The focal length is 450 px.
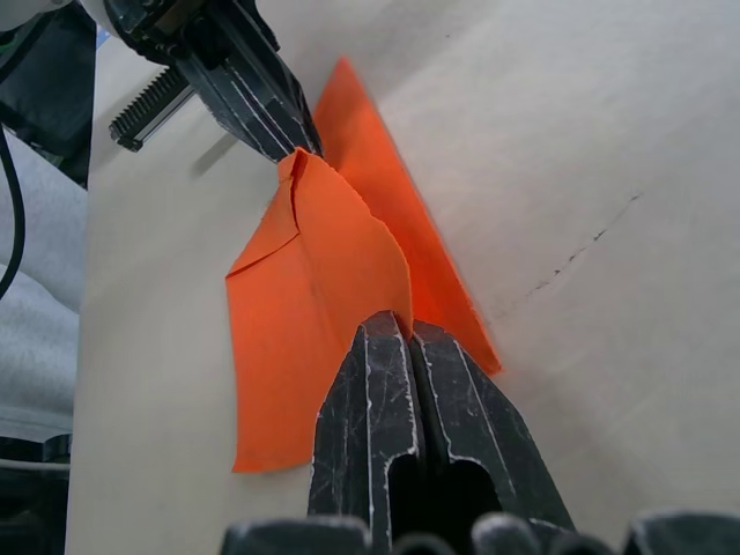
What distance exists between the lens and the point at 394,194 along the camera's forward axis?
132 mm

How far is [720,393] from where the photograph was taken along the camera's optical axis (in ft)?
0.243

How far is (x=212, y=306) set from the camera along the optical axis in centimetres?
15.7

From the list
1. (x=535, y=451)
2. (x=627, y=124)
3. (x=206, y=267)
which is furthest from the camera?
(x=206, y=267)

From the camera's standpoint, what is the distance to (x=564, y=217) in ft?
0.332

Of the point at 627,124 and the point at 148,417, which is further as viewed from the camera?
the point at 148,417

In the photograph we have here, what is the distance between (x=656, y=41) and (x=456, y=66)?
5.3 centimetres

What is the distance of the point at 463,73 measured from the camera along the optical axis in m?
0.136

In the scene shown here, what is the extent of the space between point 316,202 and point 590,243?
77 millimetres

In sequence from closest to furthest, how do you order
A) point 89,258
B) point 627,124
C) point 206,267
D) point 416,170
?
point 627,124
point 416,170
point 206,267
point 89,258

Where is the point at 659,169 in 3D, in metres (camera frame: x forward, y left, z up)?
(0.094, -0.061, 0.022)

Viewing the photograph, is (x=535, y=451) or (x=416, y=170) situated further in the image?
(x=416, y=170)

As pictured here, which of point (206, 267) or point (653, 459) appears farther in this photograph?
point (206, 267)

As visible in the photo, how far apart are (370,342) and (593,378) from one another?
0.145ft

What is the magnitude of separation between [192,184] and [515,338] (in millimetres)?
160

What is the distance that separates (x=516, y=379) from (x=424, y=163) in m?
0.067

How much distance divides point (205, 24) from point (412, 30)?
0.072 metres

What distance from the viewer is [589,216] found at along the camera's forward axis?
9.8cm

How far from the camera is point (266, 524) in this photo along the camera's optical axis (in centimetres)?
4.5

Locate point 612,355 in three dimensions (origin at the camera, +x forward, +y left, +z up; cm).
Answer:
(8.5, -4.6, -1.5)

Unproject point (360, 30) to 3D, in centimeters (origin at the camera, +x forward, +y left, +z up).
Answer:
(17.8, 0.4, 9.6)

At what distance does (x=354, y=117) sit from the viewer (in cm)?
15.7

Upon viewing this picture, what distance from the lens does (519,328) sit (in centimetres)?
9.8
